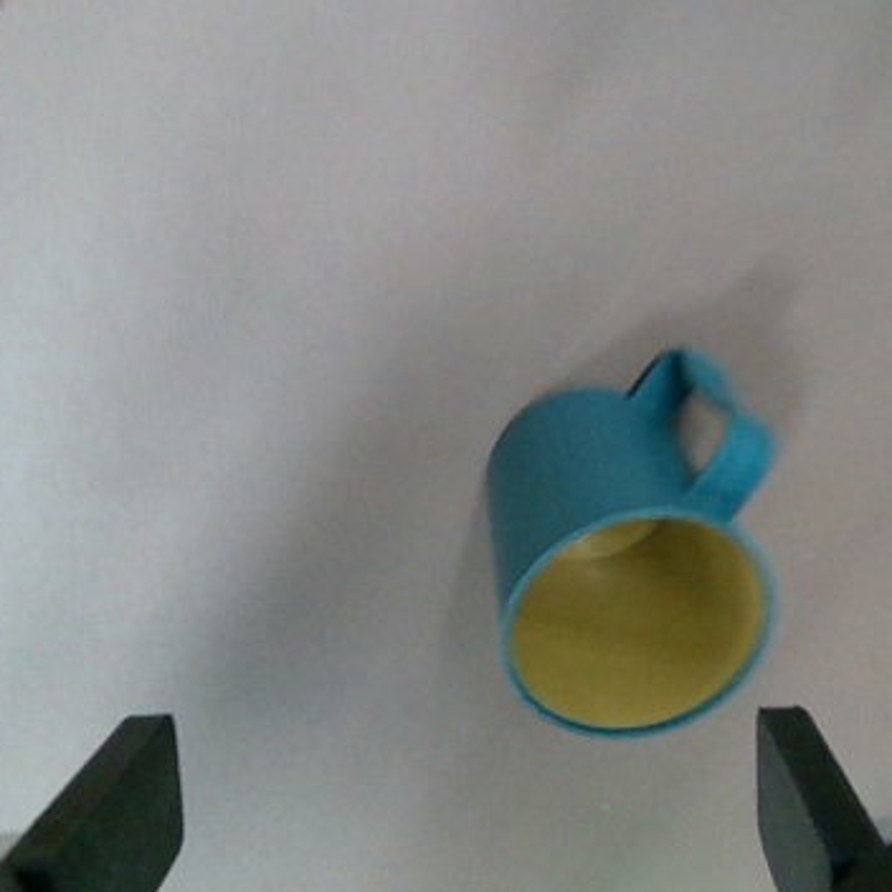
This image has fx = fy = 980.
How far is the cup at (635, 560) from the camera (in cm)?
33.1
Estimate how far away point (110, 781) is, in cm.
12.6
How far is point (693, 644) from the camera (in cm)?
30.8
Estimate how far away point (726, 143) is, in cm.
33.2
